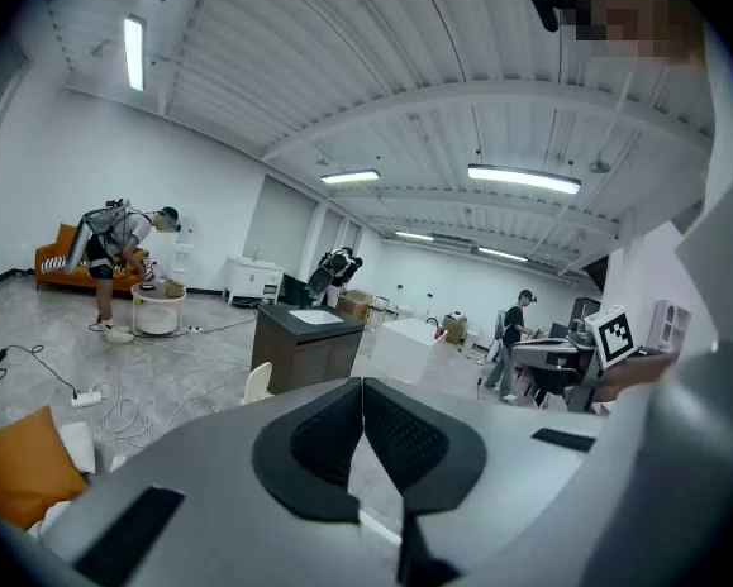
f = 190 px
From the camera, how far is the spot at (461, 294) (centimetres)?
Looks like 524.8cm.
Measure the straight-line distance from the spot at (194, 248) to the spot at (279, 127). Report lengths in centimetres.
Somewhere around 235.7cm.
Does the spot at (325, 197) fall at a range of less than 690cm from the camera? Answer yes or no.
Yes.
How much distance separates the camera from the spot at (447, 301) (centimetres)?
538.2cm or so.
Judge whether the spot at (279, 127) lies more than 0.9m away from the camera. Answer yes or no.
Yes.
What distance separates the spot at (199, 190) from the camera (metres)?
It's 2.256m away.
